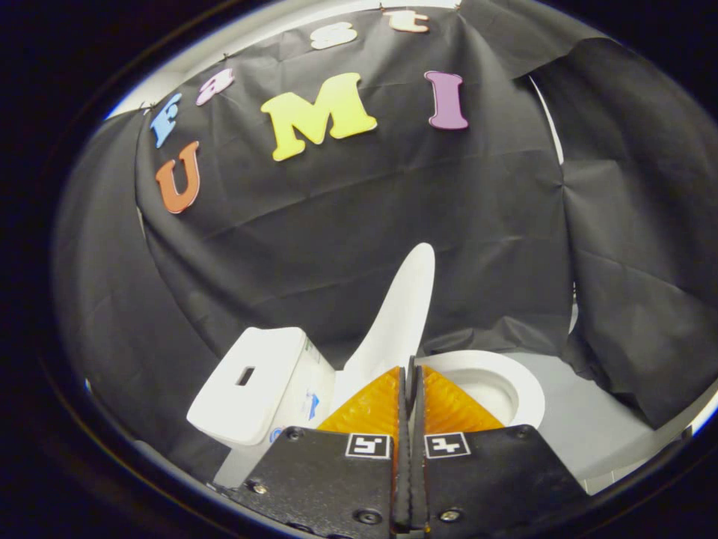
Find a small dark flush button and give the pixel.
Answer: <244, 376>
Length of the straight line joining pixel <426, 168> and pixel <357, 102>? Roughly is fine. Write numbers in words.
Answer: four hundred two millimetres
